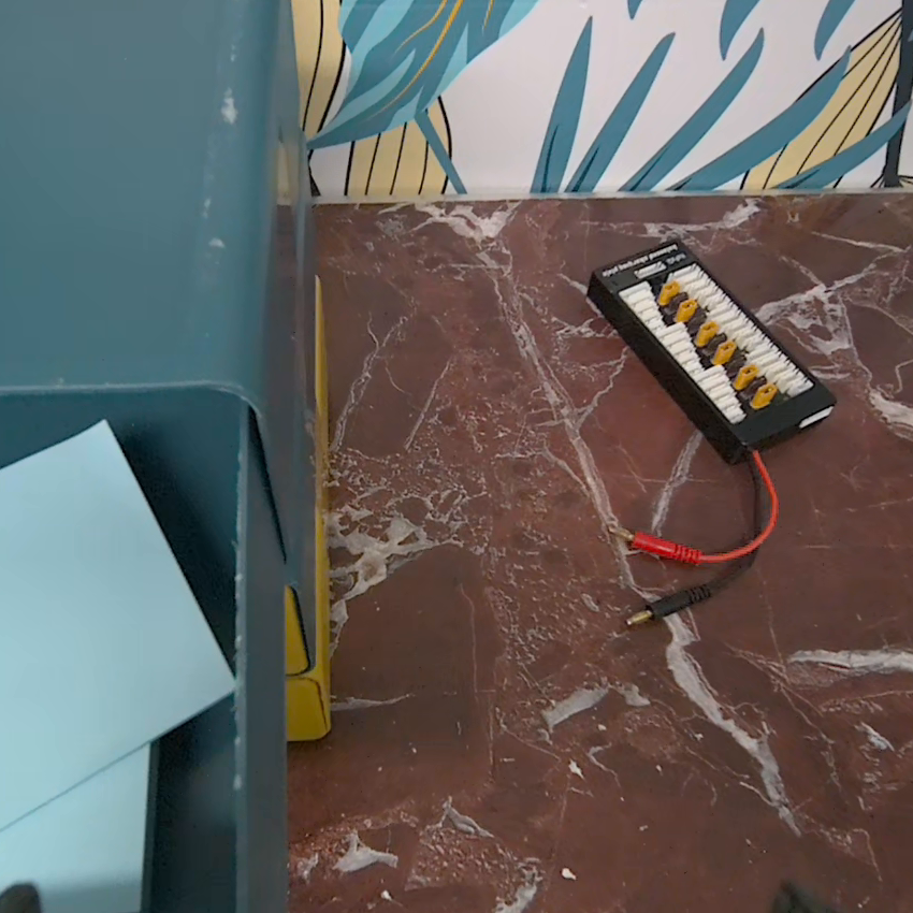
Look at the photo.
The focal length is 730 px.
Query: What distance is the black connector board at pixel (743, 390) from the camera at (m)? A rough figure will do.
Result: Somewhere near 0.41 m.
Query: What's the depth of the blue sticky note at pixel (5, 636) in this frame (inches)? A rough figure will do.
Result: 7 in from the camera.
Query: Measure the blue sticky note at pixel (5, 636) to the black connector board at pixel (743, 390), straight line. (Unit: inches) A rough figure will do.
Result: That's roughly 15 in.
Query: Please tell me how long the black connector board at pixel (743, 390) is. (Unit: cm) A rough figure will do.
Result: 14 cm end to end.
